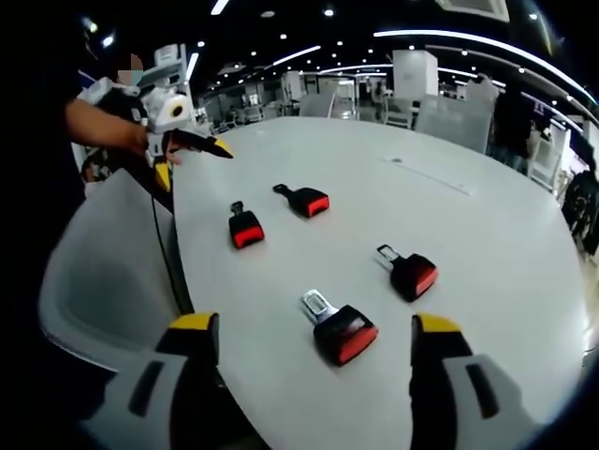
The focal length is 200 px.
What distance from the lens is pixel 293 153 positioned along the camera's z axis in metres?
0.668

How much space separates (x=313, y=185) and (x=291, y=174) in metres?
0.093

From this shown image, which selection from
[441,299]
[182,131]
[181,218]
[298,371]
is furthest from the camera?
[181,218]

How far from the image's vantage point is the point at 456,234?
0.886 feet

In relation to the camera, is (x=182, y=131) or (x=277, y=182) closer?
(x=182, y=131)

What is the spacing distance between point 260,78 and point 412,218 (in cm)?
729.6

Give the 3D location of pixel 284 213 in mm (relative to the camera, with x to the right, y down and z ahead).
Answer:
(-40, -30, 365)

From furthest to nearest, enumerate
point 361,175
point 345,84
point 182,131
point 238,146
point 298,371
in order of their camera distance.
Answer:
point 345,84
point 238,146
point 361,175
point 182,131
point 298,371

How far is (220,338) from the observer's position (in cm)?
18.3

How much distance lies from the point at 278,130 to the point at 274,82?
20.495 feet

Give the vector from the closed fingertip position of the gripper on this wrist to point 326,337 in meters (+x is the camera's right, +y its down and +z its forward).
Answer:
(0.014, 0.035, 0.033)

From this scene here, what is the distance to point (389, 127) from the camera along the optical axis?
986 mm

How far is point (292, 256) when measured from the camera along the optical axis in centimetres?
27.7

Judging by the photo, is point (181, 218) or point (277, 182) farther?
point (277, 182)

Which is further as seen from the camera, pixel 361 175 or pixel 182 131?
pixel 361 175

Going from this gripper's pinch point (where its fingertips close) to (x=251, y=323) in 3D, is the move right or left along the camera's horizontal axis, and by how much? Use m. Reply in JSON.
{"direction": "left", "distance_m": 0.066}

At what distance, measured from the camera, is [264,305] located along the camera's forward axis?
218 mm

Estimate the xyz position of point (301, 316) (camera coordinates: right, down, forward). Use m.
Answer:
(-0.005, 0.096, 0.203)

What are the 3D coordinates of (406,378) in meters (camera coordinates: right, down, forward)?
(0.095, 0.142, 0.130)

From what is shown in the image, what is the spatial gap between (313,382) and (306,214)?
25.4 centimetres

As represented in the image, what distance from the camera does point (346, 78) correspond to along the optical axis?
4957 mm

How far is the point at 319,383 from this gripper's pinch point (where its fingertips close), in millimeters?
82

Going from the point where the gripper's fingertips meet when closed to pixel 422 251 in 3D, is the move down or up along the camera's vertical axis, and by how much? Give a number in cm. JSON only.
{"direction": "up", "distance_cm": 2.9}

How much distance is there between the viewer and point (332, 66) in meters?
4.957

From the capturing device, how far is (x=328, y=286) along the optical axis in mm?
232

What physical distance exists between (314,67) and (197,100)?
4169 millimetres

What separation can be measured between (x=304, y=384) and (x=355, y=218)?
0.263 m
